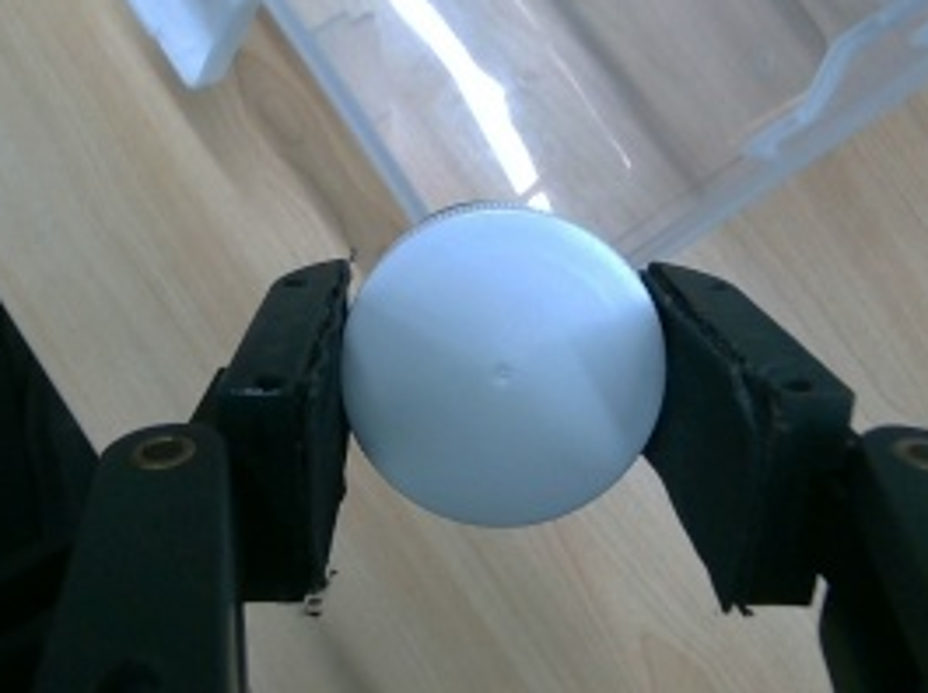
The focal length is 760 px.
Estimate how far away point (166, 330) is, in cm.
29.2
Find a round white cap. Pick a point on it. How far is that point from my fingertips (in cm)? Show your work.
Where the fingertips would meet: pixel (489, 316), depth ~ 11.2 cm
Round white cap: pixel (506, 334), depth ~ 8.6 cm
Ahead = object depth - fingertip depth = 8.6 - 11.2 = -2.6 cm
Right of the fingertips ~ 0.0 cm
Down from the fingertips ~ 0.0 cm
Straight-line distance = sqrt(ahead**2 + right**2 + down**2) = sqrt((-2.6)**2 + 0.0**2 + 0.0**2) = 2.6 cm
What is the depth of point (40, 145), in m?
0.299
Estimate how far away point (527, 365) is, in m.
0.086
